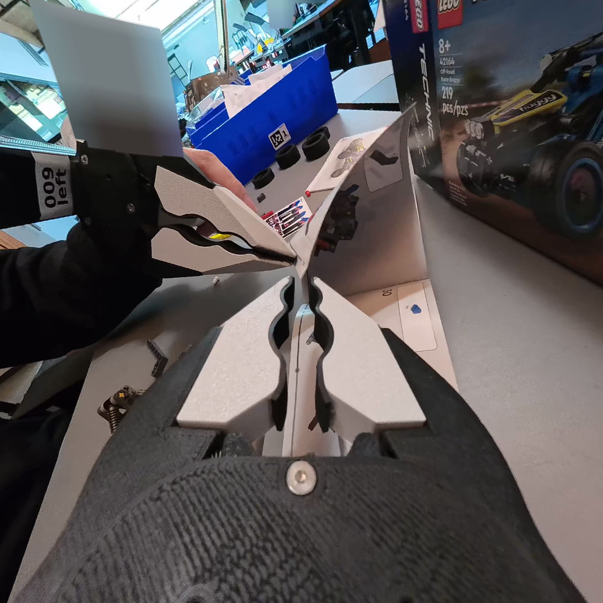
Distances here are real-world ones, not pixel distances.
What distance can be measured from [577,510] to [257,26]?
18.358ft

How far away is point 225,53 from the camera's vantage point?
39.75 inches

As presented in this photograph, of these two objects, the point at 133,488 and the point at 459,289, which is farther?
the point at 459,289

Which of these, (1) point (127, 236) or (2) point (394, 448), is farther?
(1) point (127, 236)

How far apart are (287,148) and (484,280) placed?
42.9cm

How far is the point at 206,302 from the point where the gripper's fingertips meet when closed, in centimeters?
19.6

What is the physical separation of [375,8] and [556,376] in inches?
240.65

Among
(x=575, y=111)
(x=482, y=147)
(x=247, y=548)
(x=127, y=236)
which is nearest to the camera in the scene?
(x=247, y=548)

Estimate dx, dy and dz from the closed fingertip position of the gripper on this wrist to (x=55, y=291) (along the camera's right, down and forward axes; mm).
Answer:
(-281, 3, 136)

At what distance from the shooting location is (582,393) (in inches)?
4.48

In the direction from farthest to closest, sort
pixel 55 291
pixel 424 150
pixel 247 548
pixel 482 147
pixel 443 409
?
pixel 55 291
pixel 424 150
pixel 482 147
pixel 443 409
pixel 247 548

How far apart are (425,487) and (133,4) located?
7.263 meters

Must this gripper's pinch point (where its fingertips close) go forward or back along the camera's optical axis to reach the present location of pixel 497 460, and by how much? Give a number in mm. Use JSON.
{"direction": "back", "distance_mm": 96}

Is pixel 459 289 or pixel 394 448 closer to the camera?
pixel 394 448

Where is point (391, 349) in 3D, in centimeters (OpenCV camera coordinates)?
(3.0, 1.6, 8.5)

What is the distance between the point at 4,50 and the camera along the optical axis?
13.413ft

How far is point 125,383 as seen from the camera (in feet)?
0.939

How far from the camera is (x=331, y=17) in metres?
2.466

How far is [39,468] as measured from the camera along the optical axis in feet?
0.950

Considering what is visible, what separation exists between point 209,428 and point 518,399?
142 millimetres

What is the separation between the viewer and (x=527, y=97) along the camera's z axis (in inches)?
4.56

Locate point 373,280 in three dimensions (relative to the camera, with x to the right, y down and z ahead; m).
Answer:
(0.055, -0.016, 0.194)

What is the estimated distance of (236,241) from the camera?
36.6 cm

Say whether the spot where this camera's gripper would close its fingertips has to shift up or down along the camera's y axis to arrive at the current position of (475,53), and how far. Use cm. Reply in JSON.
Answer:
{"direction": "up", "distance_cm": 11.1}

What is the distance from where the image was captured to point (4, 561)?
0.222 meters

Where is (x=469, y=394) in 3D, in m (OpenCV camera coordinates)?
(0.088, 0.049, 0.133)
